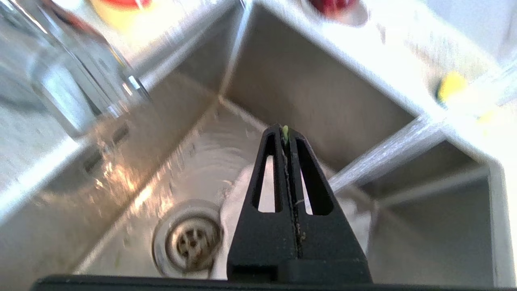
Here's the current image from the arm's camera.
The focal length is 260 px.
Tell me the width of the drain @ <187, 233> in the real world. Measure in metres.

0.105 m

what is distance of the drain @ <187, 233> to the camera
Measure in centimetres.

41.4 cm

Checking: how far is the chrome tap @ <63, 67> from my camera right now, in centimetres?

12.8 cm

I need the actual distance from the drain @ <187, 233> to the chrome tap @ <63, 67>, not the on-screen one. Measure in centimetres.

33.7 cm

